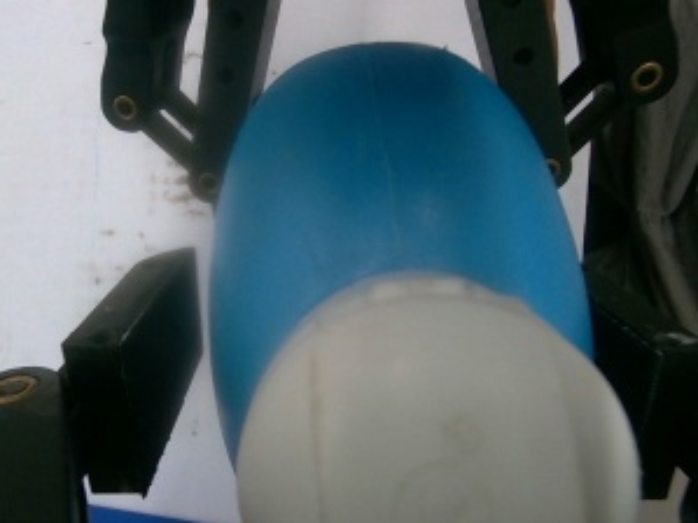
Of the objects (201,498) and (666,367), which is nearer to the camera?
(666,367)

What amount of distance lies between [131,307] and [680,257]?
44.1cm

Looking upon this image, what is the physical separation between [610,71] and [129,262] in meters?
0.288

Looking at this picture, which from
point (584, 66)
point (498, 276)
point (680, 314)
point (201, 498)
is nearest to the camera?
point (498, 276)

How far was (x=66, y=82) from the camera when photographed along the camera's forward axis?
31.8cm

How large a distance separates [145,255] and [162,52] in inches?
9.25

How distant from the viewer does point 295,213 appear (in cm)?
6.8

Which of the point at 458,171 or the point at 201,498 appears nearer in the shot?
the point at 458,171

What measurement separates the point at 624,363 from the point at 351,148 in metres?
0.048

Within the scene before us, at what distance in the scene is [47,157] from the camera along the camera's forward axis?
0.317 meters

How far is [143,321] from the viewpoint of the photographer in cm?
7.6

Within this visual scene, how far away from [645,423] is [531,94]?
6.0 cm

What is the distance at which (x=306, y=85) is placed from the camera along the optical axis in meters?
0.079

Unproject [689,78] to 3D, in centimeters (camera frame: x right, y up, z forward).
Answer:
(25.9, 14.0, 41.0)

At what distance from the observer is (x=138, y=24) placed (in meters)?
0.092

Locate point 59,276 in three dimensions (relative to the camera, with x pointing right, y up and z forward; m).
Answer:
(-0.189, -0.010, 0.315)

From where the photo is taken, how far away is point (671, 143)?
414 millimetres

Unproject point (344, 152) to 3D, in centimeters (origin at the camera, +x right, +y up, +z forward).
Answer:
(-0.1, 1.5, 7.0)

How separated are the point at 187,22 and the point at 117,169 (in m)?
0.238

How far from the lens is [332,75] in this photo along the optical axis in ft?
0.259

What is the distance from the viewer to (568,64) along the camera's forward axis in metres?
0.305

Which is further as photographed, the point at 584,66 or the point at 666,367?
the point at 584,66

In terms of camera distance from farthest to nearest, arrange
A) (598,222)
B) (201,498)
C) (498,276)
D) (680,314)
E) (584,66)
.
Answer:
(598,222) > (680,314) > (201,498) > (584,66) > (498,276)
